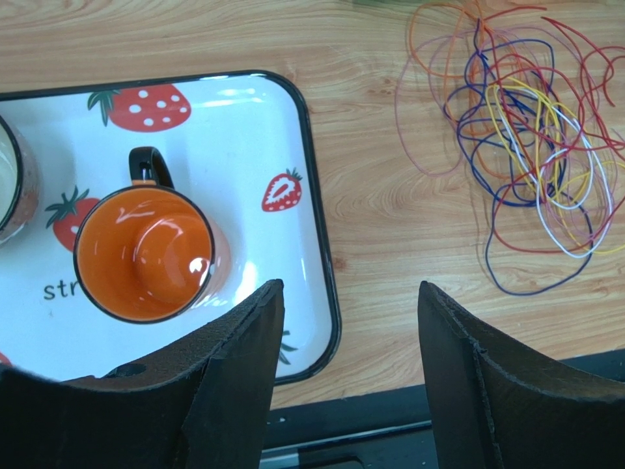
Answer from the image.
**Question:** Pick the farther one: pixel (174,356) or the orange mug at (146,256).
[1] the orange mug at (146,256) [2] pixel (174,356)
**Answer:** [1] the orange mug at (146,256)

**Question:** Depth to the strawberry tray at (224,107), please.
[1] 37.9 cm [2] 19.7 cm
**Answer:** [1] 37.9 cm

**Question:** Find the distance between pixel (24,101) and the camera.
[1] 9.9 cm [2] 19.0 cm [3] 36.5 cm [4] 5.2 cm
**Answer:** [3] 36.5 cm

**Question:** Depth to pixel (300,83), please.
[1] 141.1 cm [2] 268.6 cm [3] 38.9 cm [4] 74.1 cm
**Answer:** [3] 38.9 cm

